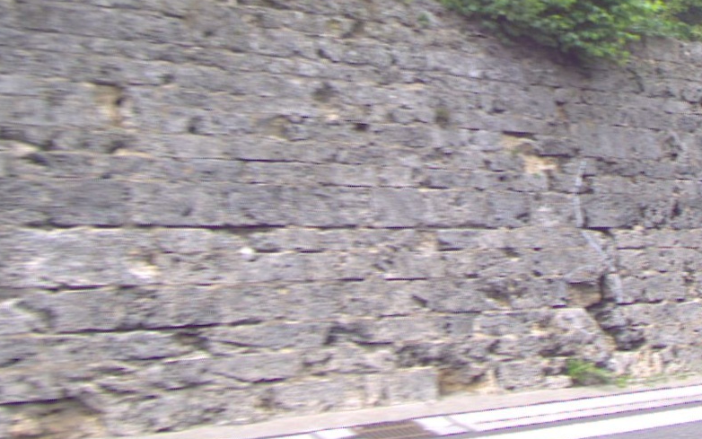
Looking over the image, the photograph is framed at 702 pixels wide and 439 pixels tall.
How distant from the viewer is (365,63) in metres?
7.02

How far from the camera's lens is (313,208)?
6480mm

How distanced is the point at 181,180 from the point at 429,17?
2556 mm

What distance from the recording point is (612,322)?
24.4 feet

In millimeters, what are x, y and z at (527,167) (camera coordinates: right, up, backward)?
(1513, 428, -7481)

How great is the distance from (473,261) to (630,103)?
8.03 feet

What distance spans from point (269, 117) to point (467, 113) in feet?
5.71

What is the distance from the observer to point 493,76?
749 centimetres

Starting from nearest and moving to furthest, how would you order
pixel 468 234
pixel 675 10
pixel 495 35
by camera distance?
pixel 468 234 → pixel 495 35 → pixel 675 10

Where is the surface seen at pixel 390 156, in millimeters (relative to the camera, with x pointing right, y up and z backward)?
(315, 469, -6831)

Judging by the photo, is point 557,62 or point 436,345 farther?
point 557,62

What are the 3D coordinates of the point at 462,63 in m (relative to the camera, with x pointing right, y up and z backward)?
(0.95, 1.26, -7.38)

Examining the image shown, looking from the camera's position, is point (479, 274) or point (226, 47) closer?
point (226, 47)

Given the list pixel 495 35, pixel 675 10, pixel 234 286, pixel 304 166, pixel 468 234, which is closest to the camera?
pixel 234 286

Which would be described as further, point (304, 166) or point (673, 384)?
point (673, 384)

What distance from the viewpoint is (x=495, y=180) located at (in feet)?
23.8

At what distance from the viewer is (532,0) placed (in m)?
7.48

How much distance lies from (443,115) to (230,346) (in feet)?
8.34

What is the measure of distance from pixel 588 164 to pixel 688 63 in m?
1.86

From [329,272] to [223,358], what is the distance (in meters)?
0.99

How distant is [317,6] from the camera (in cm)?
689

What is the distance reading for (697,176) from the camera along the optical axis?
835cm

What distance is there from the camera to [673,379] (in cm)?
726
